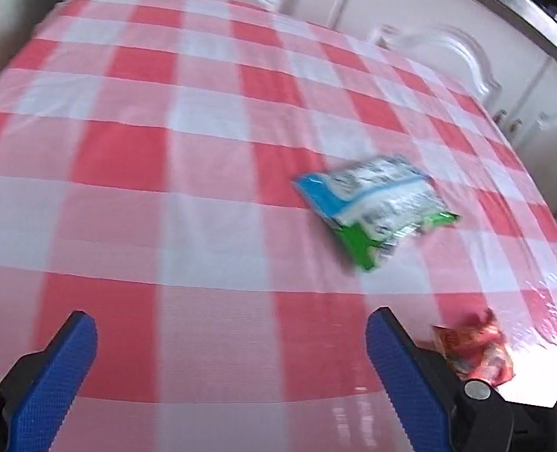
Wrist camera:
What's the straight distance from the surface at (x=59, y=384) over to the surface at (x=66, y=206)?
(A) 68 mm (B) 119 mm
B
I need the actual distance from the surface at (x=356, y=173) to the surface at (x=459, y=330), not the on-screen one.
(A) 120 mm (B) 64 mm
A
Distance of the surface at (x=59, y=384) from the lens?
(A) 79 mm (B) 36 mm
A
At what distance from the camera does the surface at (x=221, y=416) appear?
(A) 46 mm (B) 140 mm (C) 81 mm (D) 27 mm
B
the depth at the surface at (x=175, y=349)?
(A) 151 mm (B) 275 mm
A
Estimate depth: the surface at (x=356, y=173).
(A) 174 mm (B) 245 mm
B
